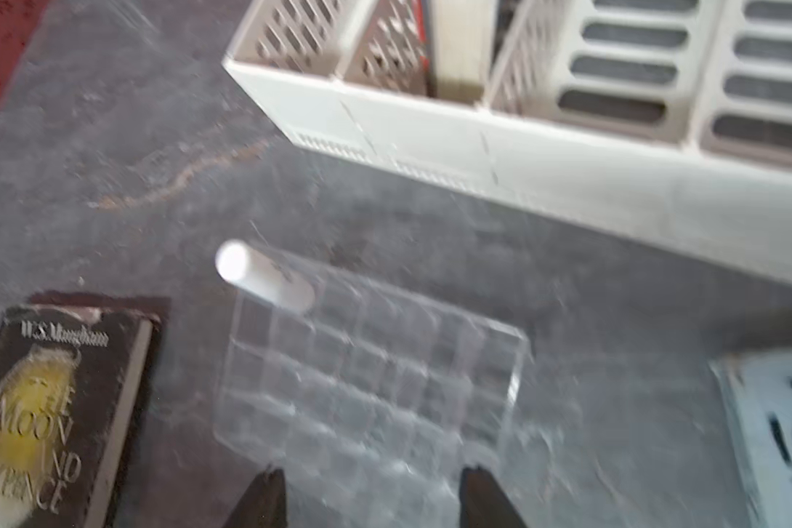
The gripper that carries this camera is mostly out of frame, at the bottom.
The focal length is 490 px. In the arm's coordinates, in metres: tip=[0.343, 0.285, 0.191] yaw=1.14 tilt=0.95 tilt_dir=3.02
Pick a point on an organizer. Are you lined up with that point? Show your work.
Organizer: at (369, 393)
Going straight down, the gripper lands at: (504, 478)
Offset right in the picture ≈ -0.071 m
Offset up in the picture ≈ 0.040 m
Picture right, in the arm's axes = (cos(yaw), sin(yaw)) = (cos(1.14), sin(1.14)) = (0.418, 0.909)
Picture up, in the arm's axes = (-sin(yaw), cos(yaw)) = (-0.909, 0.418)
Move = offset right × picture right + offset up × picture up = -0.071 × (0.418, 0.909) + 0.040 × (-0.909, 0.418) = (-0.066, -0.048) m
Target = tip + move = (0.343, 0.285) + (-0.066, -0.048) = (0.277, 0.237) m
Length of the move = √((-0.066)² + (-0.048)²) = 0.082 m
Lined up (within 0.02 m)? 0.082 ≥ 0.02, so no
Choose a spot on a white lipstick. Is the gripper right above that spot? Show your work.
White lipstick: at (266, 274)
Going straight down, the gripper lands at: (504, 478)
Offset right in the picture ≈ -0.092 m
Offset up in the picture ≈ 0.083 m
Picture right, in the arm's axes = (cos(yaw), sin(yaw)) = (cos(1.14), sin(1.14)) = (0.418, 0.909)
Picture up, in the arm's axes = (-sin(yaw), cos(yaw)) = (-0.909, 0.418)
Move = offset right × picture right + offset up × picture up = -0.092 × (0.418, 0.909) + 0.083 × (-0.909, 0.418) = (-0.114, -0.049) m
Target = tip + move = (0.343, 0.285) + (-0.114, -0.049) = (0.229, 0.236) m
Length of the move = √((-0.114)² + (-0.049)²) = 0.124 m
Lined up (within 0.02 m)? 0.124 ≥ 0.02, so no
